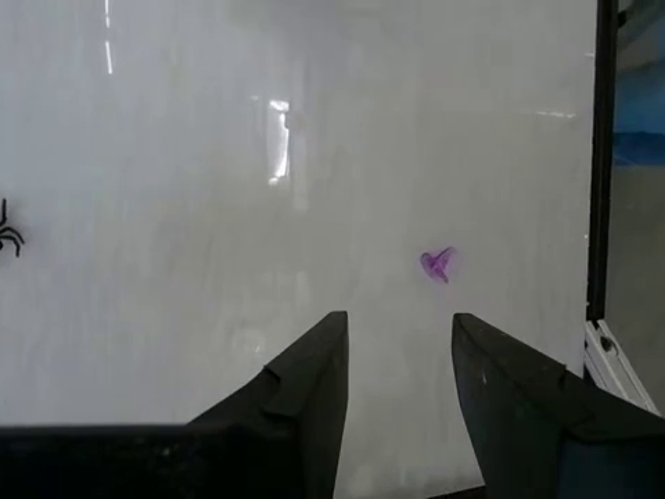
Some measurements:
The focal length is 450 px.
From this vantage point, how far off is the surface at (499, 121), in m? 0.274
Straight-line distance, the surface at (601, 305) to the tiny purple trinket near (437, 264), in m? 0.136
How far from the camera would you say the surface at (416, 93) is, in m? 0.260
